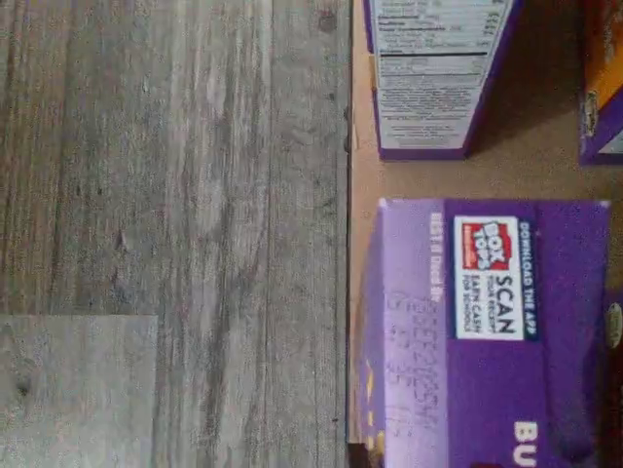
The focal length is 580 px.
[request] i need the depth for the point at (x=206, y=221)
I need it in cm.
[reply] 41.2 centimetres.
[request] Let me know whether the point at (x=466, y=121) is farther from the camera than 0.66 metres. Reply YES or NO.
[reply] NO.
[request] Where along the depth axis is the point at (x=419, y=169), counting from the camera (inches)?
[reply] 12.9 inches.
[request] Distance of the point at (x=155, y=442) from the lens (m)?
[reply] 0.393 metres.
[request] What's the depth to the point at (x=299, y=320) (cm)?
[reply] 39.4 centimetres.
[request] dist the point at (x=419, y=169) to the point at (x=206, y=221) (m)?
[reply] 0.161 metres.
